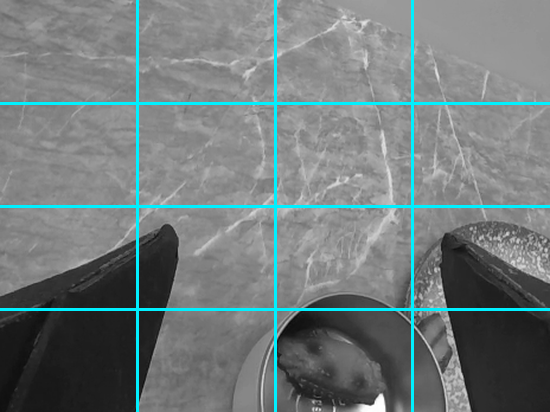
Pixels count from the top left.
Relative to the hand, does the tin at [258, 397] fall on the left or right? Left.
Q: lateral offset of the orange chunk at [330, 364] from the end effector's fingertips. 9 mm right.
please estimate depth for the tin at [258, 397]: 232 mm.
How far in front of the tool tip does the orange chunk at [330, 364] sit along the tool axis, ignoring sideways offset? 18 mm.
